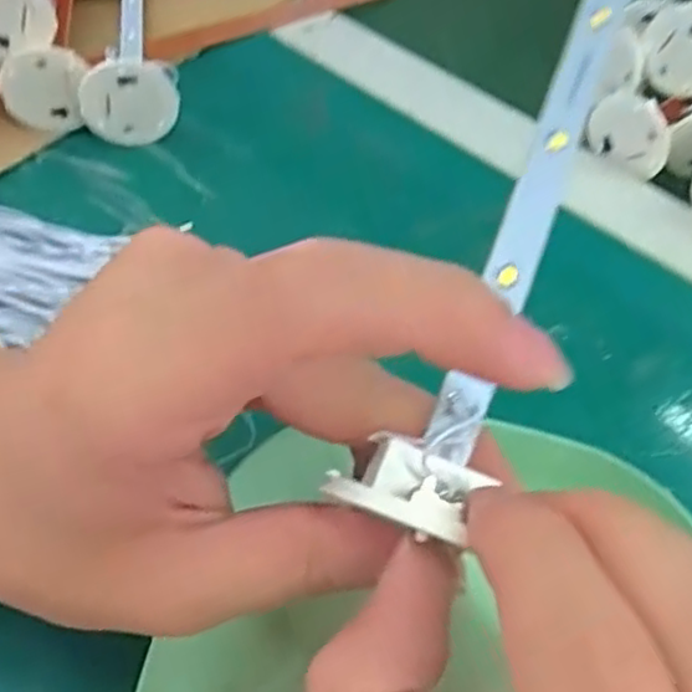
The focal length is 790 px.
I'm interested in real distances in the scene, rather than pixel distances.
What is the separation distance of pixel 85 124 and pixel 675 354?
25.3cm

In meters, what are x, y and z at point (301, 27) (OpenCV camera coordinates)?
(-0.023, -0.163, 0.401)

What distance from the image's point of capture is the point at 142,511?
14.6 centimetres

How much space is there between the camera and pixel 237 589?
6.12 inches

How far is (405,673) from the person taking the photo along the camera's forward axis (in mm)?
128

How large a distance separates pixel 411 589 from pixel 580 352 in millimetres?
172

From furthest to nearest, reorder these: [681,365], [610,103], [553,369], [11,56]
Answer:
[610,103] → [11,56] → [681,365] → [553,369]

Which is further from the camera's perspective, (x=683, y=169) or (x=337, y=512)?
(x=683, y=169)

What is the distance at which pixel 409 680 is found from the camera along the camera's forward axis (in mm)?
128

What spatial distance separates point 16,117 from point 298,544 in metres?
0.259

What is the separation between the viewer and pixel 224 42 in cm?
38.3

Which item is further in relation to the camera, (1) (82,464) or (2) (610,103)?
(2) (610,103)

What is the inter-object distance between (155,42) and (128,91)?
6.2cm

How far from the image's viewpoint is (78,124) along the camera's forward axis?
0.342 metres

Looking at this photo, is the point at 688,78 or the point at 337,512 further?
the point at 688,78

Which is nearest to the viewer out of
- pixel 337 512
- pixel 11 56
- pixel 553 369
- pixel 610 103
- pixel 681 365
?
pixel 553 369

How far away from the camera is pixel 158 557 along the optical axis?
15.2 centimetres

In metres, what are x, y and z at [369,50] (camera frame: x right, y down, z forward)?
(0.012, -0.153, 0.405)

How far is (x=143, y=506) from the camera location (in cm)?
14.5

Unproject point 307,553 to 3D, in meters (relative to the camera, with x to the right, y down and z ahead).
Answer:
(-0.007, 0.040, 0.155)

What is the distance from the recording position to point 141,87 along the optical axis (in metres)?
0.322

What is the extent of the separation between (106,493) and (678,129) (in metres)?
0.297

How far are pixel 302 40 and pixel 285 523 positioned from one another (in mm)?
310
